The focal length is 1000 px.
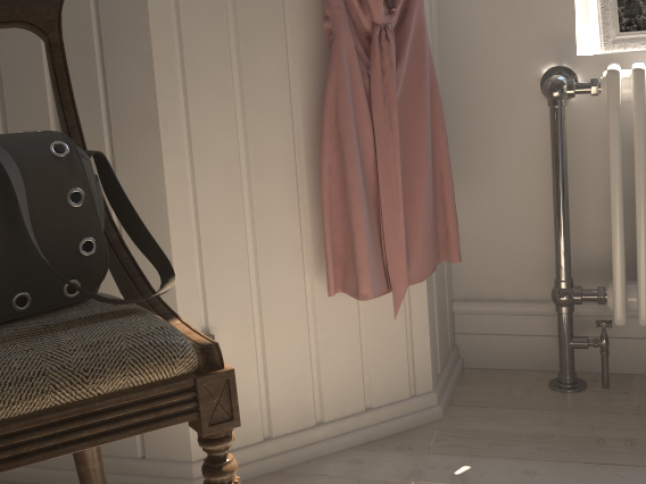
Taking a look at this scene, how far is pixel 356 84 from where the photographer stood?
1772mm

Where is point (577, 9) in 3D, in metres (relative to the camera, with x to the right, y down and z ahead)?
(0.55, -0.50, 2.13)

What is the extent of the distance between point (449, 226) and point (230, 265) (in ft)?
1.49

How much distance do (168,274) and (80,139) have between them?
1.04 ft

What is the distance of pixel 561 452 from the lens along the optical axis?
1.87 metres

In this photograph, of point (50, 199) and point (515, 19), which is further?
point (515, 19)

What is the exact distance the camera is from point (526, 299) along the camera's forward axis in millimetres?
2241

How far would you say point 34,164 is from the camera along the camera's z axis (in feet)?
3.99

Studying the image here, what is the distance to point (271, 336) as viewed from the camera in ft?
6.07

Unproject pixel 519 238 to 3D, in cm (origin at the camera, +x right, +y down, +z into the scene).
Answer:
(43, -1, 221)

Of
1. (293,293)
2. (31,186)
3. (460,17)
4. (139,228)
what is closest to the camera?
(31,186)

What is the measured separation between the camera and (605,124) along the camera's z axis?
6.88 feet

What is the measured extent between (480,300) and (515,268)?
0.36 feet

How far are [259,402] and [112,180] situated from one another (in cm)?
67

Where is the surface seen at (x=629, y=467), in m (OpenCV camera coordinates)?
(0.54, 0.39, 1.79)

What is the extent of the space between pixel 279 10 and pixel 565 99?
64 centimetres

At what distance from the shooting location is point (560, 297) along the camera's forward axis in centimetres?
210

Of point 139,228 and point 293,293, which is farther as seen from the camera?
point 293,293

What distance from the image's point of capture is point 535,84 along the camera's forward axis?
2.12 meters

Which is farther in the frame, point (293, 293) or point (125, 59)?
point (293, 293)

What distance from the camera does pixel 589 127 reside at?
211 cm

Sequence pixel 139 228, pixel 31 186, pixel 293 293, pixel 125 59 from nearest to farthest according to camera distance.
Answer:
pixel 31 186 → pixel 139 228 → pixel 125 59 → pixel 293 293

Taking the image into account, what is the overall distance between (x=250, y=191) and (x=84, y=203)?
21.9 inches
